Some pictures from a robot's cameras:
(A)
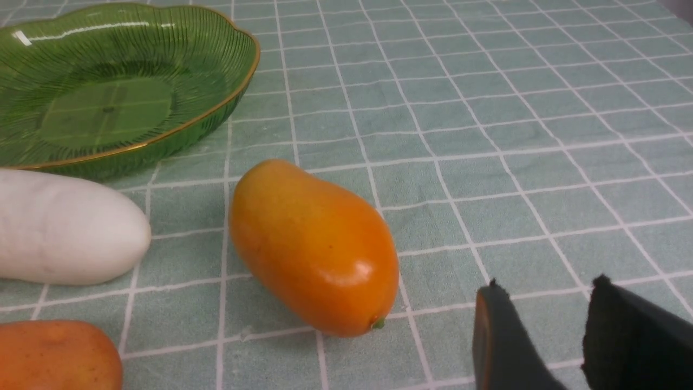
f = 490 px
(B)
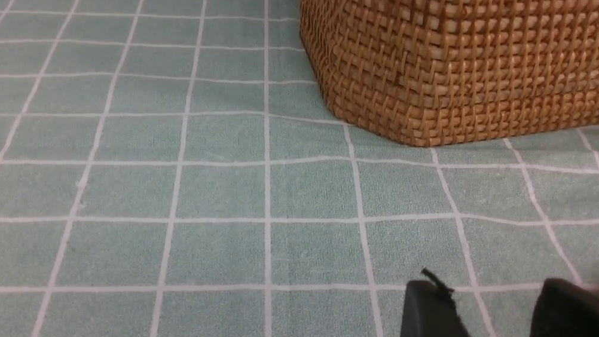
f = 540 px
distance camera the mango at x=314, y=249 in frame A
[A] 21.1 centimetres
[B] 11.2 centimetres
[A]

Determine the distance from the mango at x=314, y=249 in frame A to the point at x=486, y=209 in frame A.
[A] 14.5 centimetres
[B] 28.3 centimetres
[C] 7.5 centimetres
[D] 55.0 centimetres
[A]

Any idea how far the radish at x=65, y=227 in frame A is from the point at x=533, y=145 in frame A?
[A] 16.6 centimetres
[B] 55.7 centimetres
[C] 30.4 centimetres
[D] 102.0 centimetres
[C]

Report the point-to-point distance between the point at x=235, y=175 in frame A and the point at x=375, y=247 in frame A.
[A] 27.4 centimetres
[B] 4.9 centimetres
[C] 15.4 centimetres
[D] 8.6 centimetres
[C]

